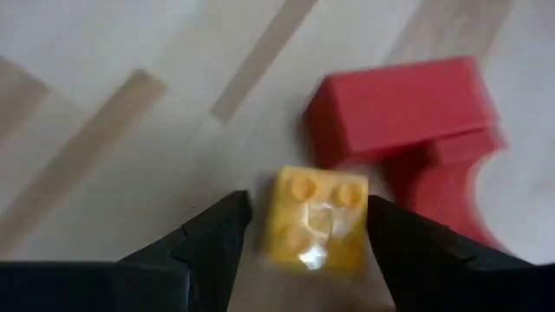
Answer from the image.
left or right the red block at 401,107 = right
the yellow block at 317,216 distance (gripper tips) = 1.6 centimeters
